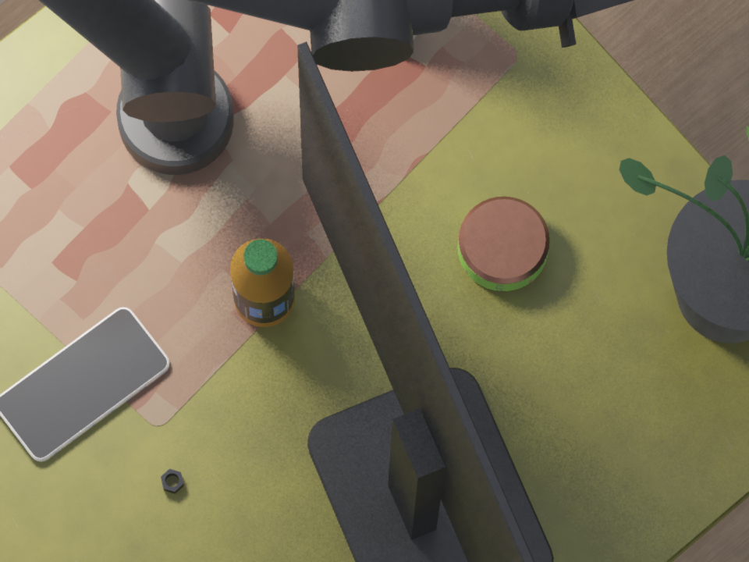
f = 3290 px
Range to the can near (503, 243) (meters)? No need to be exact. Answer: Roughly 3.1 meters.
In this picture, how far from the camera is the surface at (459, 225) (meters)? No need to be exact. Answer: Roughly 3.1 meters.
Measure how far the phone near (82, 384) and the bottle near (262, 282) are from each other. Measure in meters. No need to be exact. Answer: Roughly 0.2 meters.
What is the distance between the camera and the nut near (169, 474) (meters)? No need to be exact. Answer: Roughly 3.0 meters.
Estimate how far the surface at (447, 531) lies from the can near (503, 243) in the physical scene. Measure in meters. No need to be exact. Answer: Roughly 0.3 meters.
